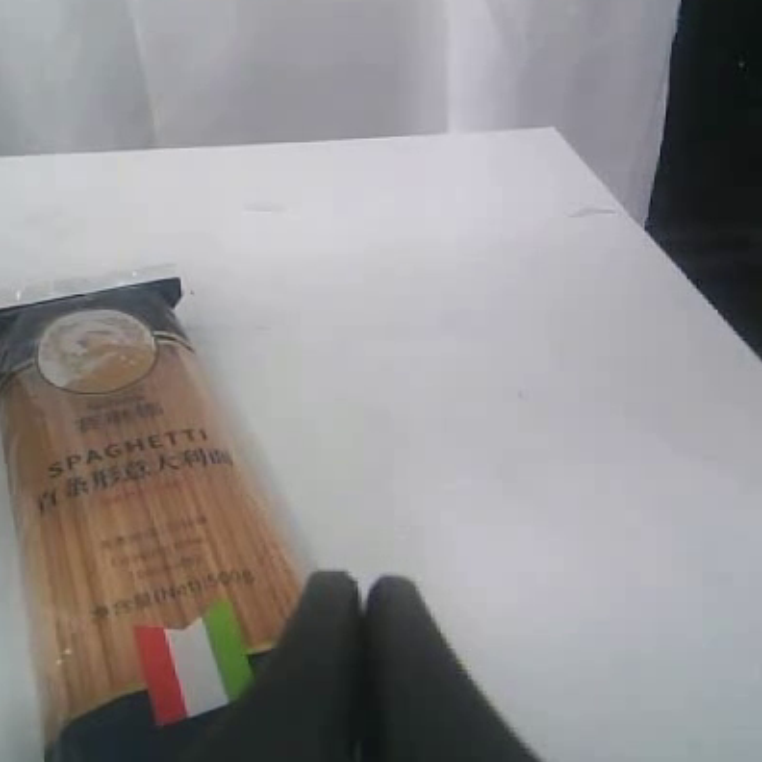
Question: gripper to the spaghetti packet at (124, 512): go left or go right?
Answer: Left.

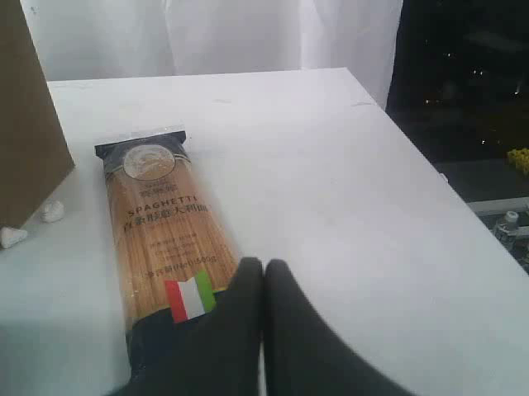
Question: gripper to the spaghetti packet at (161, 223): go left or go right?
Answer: Left.

